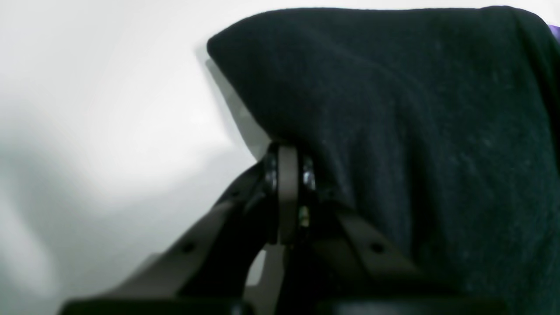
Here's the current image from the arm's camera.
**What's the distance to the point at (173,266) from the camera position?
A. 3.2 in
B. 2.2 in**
B

